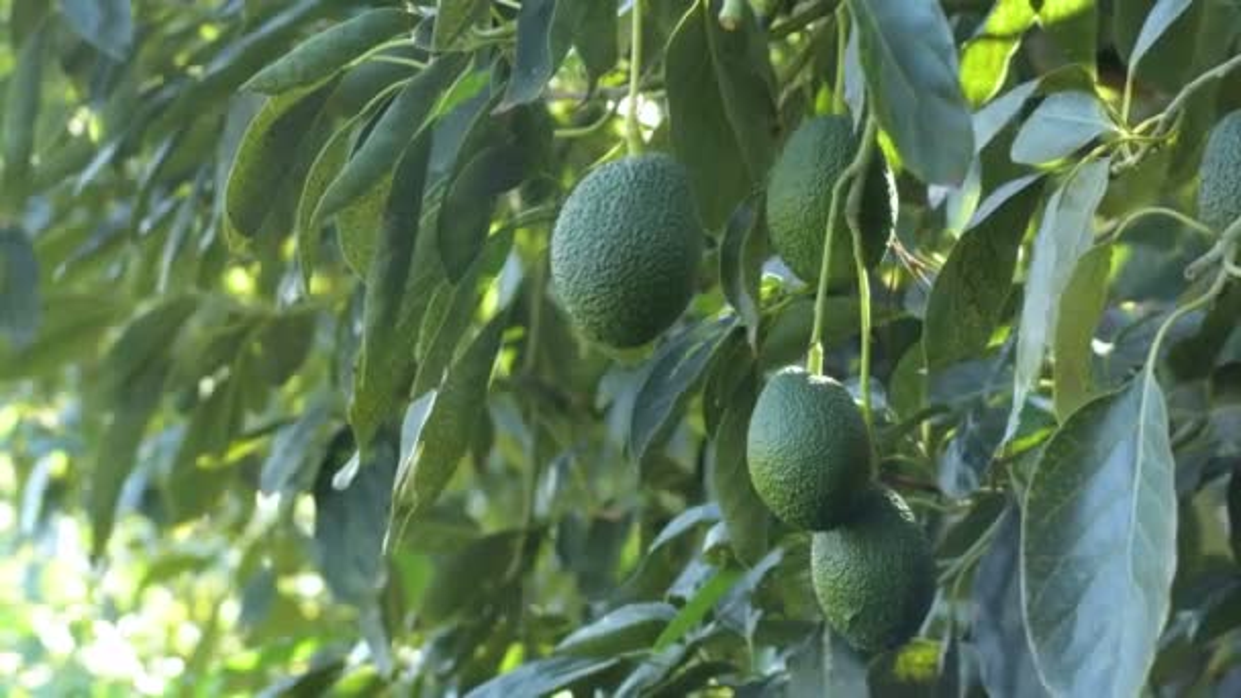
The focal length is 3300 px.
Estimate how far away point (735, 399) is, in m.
1.888
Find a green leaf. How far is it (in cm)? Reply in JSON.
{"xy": [390, 301], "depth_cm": 171.7}
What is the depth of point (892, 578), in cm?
168.6
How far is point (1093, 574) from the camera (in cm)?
153.2
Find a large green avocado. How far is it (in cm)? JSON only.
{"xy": [627, 250], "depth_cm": 160.6}
